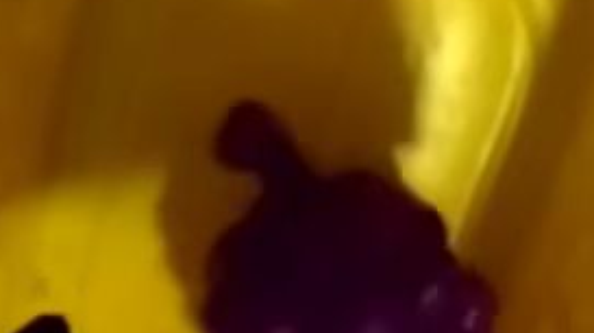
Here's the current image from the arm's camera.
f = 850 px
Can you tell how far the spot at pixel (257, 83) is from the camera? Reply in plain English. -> 20.0 centimeters from the camera.
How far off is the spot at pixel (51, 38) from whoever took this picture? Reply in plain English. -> Depth: 19.1 centimeters.
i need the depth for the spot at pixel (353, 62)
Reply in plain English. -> Looks like 19.8 centimeters.
